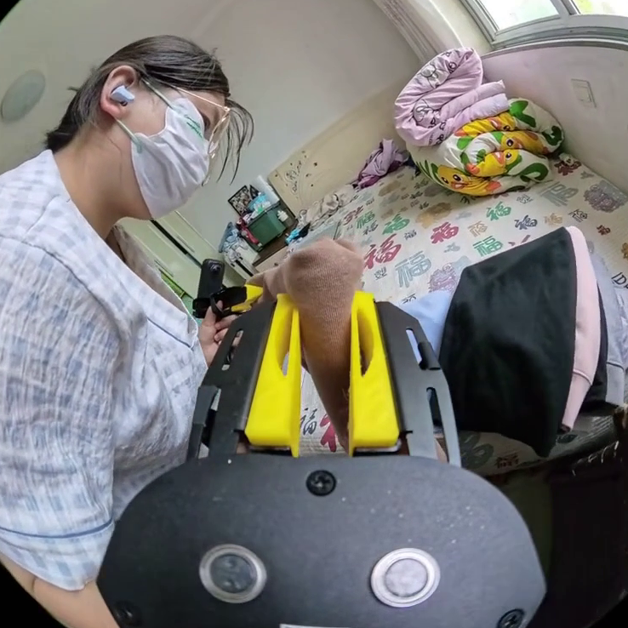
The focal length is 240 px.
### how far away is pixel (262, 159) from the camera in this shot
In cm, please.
255.2 cm

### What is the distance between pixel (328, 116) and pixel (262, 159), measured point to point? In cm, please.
95.7 cm

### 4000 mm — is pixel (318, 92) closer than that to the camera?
yep

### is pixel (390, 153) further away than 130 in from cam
nope

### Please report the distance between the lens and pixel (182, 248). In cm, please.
325.4 cm

